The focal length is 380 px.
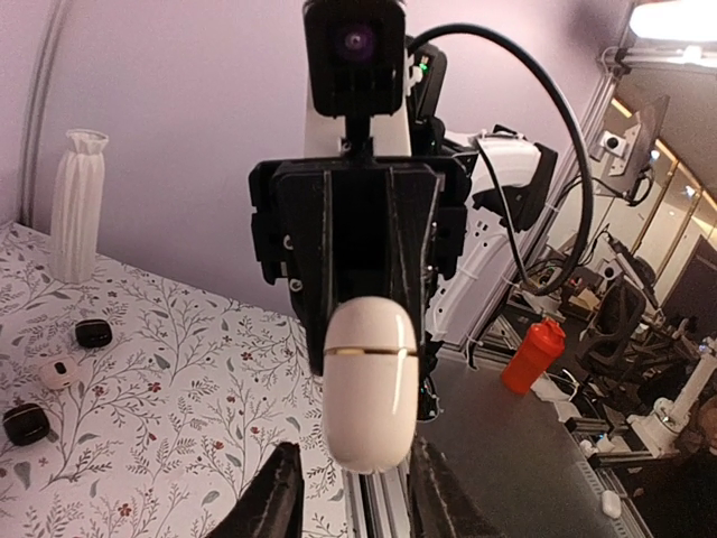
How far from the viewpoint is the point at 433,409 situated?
0.614 metres

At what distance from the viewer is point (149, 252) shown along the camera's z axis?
2.215 feet

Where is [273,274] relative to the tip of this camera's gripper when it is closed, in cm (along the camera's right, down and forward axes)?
(-4.2, -4.7, 9.9)

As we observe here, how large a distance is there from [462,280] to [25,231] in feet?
2.585

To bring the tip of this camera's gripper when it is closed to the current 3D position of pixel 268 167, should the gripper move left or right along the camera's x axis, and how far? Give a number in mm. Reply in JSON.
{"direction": "left", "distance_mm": 40}

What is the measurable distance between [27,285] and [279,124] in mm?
499

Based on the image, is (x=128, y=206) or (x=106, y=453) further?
(x=128, y=206)

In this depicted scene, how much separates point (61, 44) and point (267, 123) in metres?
0.451

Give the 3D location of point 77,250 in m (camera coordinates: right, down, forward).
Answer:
(-0.435, -0.021, 0.492)

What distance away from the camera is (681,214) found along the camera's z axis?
324.3 cm

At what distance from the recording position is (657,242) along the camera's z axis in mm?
3537

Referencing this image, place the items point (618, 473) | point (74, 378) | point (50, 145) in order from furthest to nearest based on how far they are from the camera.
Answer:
point (618, 473) > point (50, 145) > point (74, 378)

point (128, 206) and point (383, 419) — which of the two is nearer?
point (383, 419)

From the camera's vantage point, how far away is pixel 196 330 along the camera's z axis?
1.852ft

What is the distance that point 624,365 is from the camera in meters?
2.230

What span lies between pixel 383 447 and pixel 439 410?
602mm

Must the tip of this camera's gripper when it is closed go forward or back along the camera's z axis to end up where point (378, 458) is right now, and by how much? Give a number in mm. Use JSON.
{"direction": "back", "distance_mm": 17}

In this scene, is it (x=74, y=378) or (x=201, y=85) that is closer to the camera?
(x=74, y=378)

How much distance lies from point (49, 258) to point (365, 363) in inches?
27.84

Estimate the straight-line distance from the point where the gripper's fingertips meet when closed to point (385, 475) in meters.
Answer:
0.429

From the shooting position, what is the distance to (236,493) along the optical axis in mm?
351

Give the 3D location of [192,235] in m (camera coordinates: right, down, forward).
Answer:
(-0.305, -0.052, 0.672)

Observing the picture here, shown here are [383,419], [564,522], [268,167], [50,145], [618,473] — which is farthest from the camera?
[618,473]

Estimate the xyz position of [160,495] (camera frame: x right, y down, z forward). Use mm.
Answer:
(-199, 238, 307)

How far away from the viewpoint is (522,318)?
121.9 cm

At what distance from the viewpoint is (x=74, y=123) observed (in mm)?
552

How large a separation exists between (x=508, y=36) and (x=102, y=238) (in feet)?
2.824
